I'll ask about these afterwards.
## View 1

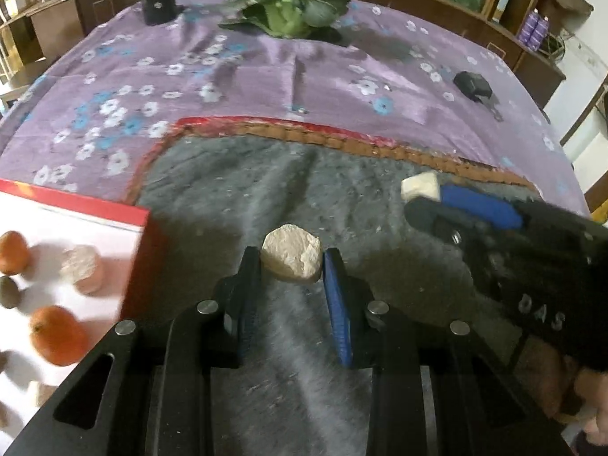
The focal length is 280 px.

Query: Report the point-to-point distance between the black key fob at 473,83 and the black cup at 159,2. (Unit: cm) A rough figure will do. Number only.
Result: 49
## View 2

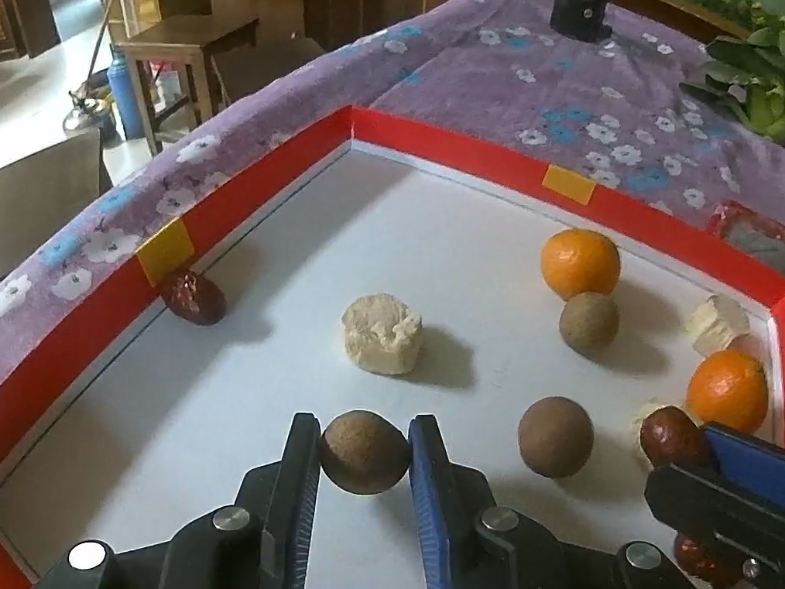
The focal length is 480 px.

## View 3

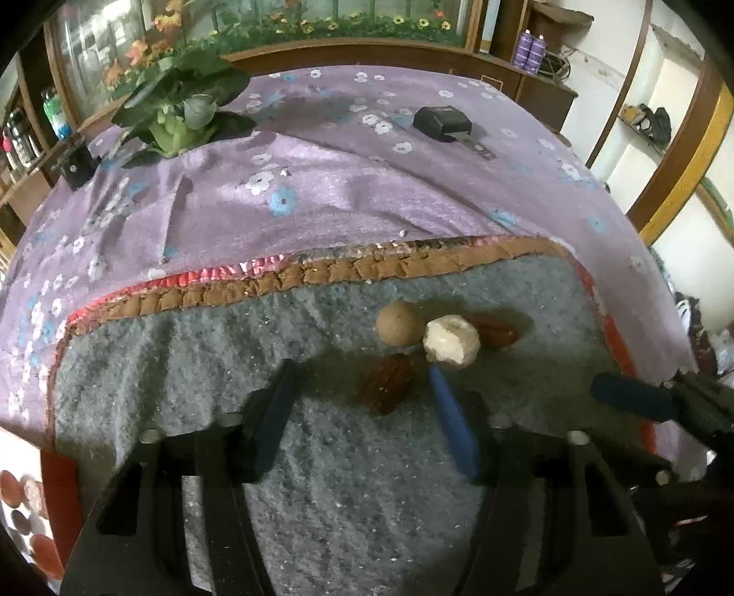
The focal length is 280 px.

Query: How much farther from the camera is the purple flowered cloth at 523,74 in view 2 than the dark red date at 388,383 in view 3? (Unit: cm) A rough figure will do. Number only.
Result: 23
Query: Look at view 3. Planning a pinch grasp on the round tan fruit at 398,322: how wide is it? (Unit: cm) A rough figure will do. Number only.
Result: 2
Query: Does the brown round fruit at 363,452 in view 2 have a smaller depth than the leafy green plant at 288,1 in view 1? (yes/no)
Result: yes
